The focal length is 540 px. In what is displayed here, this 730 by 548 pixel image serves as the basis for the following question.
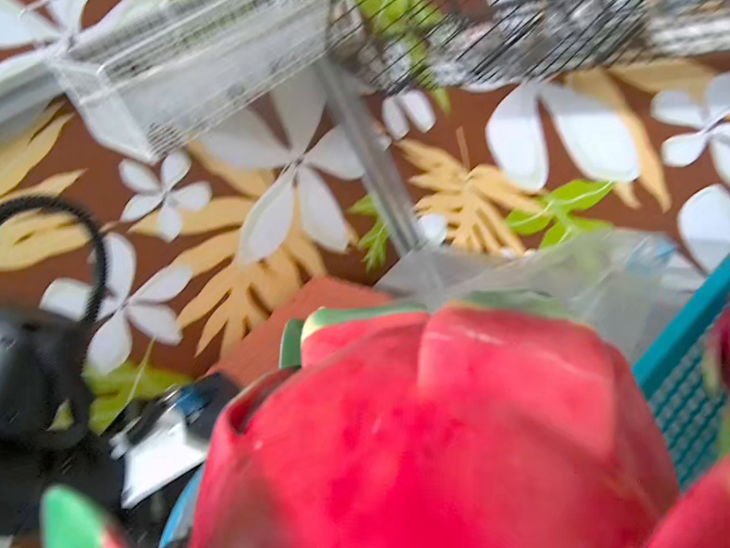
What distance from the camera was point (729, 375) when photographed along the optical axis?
0.30m

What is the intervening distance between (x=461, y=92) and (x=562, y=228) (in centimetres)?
18.9

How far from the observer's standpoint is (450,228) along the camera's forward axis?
0.80 meters

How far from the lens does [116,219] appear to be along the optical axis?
65.6 cm

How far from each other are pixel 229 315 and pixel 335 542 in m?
0.70

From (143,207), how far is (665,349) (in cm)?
57.4

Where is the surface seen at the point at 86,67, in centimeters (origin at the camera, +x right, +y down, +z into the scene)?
(-23.1, -16.4, 49.4)

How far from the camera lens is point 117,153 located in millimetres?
645

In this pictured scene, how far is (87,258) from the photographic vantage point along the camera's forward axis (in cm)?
64.6

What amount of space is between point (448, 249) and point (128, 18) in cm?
47.7

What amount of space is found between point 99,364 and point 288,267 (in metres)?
0.25

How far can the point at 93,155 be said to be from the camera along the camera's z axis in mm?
633

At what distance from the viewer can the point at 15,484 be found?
0.35 meters

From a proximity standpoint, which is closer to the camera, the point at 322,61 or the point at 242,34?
the point at 242,34

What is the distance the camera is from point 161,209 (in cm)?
68.2

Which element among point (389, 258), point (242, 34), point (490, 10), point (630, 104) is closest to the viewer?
point (630, 104)

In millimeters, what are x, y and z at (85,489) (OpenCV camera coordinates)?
(-171, 126, 370)

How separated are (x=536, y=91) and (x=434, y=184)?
25.3 centimetres

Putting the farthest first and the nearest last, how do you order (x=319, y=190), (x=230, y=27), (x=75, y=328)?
(x=319, y=190) → (x=230, y=27) → (x=75, y=328)

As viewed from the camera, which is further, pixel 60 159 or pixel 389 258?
pixel 389 258

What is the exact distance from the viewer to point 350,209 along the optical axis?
830mm

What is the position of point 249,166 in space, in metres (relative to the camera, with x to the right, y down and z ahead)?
(-0.144, -0.131, 0.732)

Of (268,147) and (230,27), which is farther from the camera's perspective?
(268,147)
